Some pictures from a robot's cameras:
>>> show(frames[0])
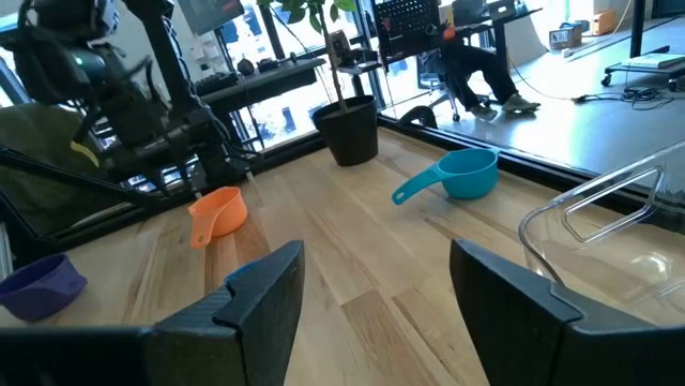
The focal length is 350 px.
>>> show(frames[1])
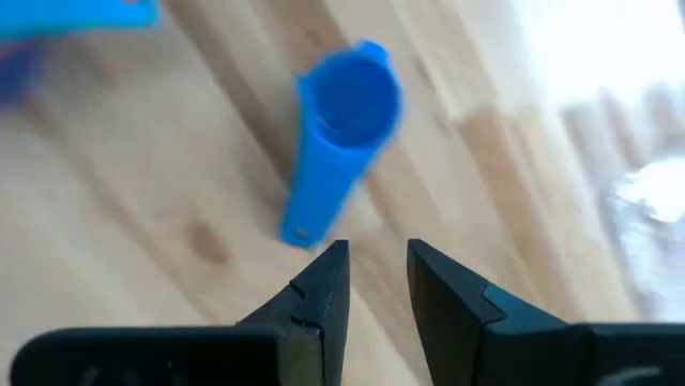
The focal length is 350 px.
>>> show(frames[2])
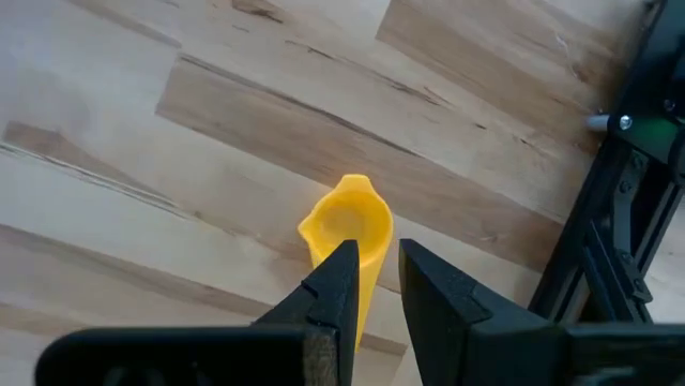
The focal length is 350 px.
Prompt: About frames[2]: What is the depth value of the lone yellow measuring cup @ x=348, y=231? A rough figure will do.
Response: about 22 cm

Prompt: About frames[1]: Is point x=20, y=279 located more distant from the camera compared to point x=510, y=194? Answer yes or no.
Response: no

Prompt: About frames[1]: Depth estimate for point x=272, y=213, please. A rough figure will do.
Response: about 24 cm

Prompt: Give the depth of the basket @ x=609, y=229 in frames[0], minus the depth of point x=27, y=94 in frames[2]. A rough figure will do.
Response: 13 cm

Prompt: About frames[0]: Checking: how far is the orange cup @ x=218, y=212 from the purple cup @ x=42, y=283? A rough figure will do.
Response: about 23 cm

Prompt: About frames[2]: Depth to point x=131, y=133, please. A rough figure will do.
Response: about 20 cm

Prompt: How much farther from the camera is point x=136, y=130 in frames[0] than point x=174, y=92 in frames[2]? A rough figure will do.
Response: 24 cm

